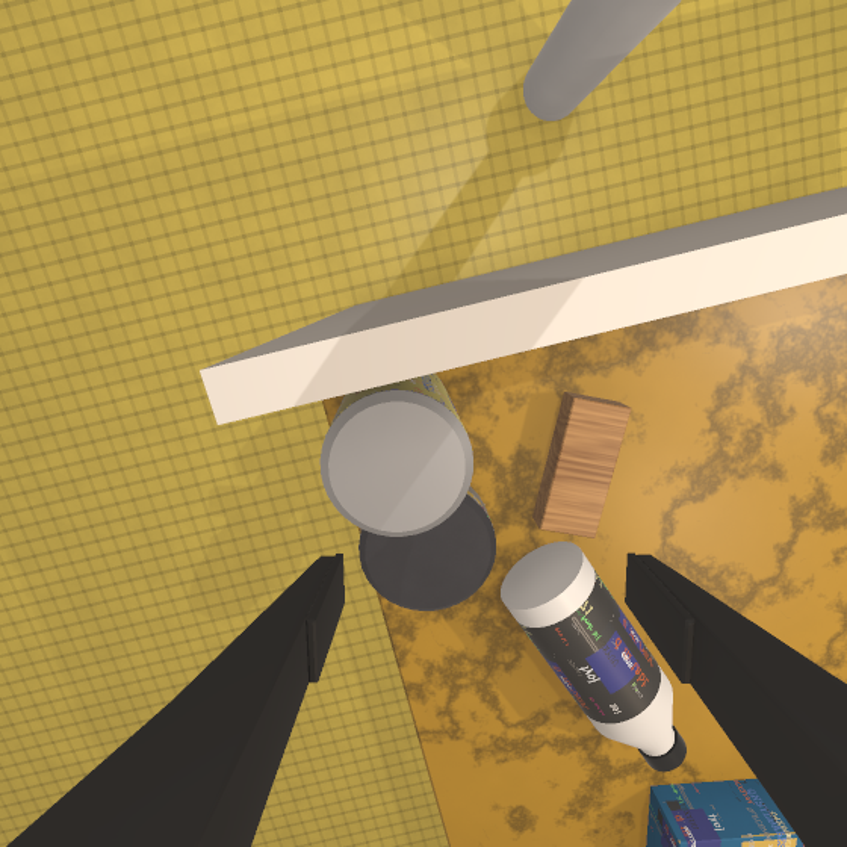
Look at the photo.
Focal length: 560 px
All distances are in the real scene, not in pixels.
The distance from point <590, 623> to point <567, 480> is 8.6 cm.
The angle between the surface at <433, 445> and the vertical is 90°.
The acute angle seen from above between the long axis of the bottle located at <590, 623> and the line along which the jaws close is 56°.
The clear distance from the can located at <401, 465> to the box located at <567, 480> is 6.9 cm.
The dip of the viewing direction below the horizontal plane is 76°.
